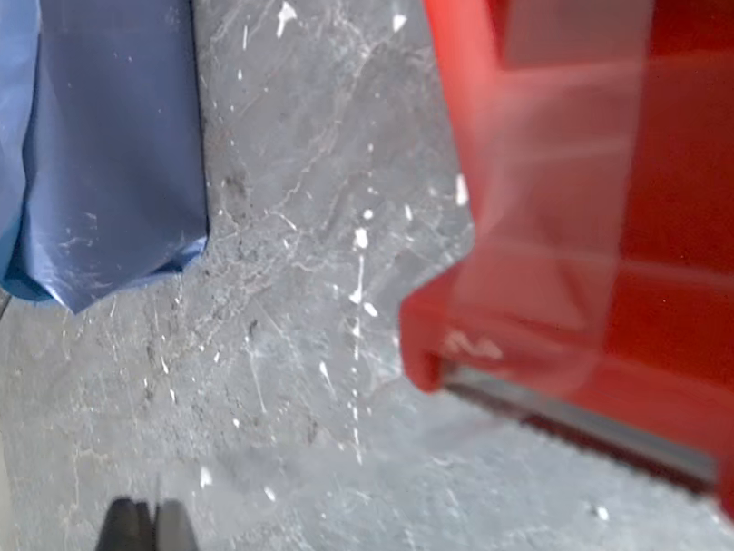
<question>What is the direct line distance between pixel (248, 418) and pixel (185, 23)? Give it in cm.</question>
<answer>15.4</answer>
<question>Give me the depth of pixel (57, 236). Give it in cm.</question>
<answer>19.5</answer>
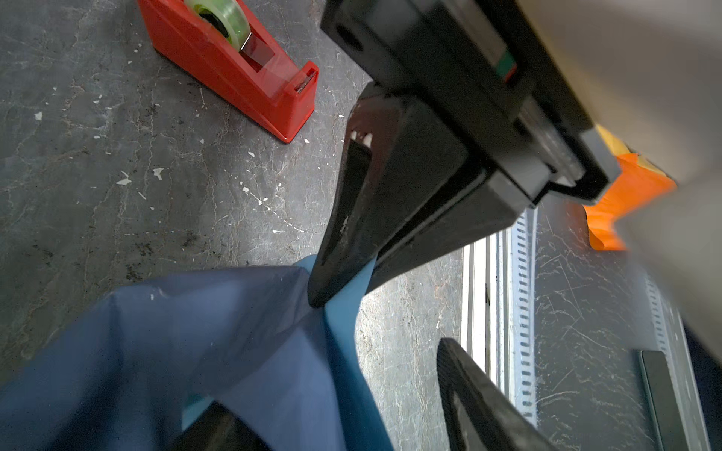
<question>What is the direct line distance between pixel (435, 402) and pixel (115, 237)? Give it in cm.</question>
<answer>33.7</answer>
<question>Give me the depth of pixel (329, 117). Give it in cm.</question>
<answer>31.1</answer>
